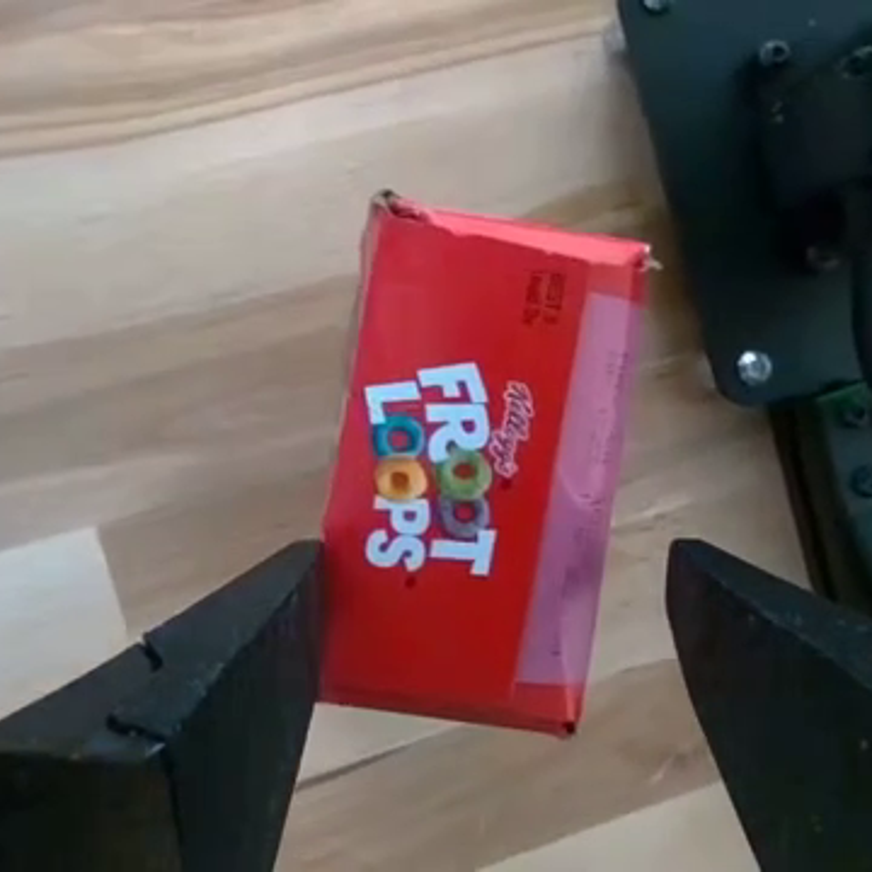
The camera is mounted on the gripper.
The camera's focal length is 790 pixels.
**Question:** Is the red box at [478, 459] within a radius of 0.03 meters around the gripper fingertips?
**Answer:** Yep

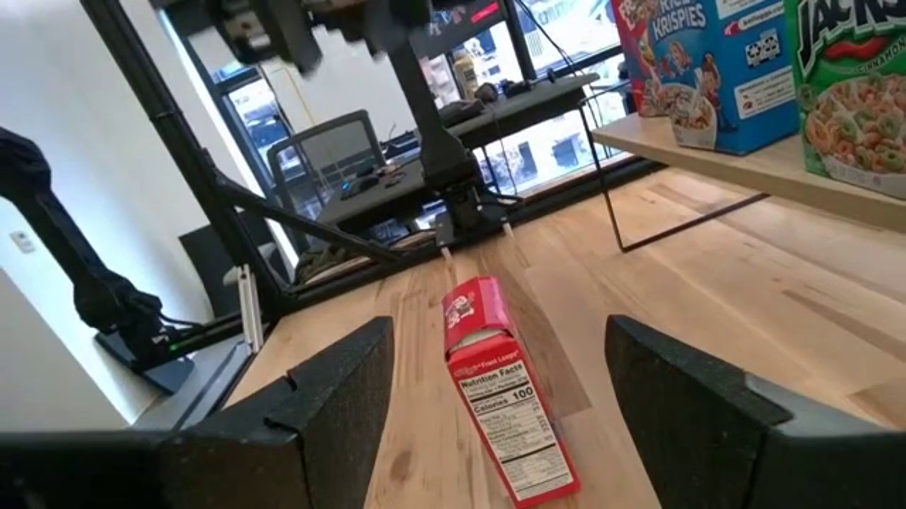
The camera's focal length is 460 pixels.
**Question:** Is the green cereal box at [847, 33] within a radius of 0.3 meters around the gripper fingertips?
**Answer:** Yep

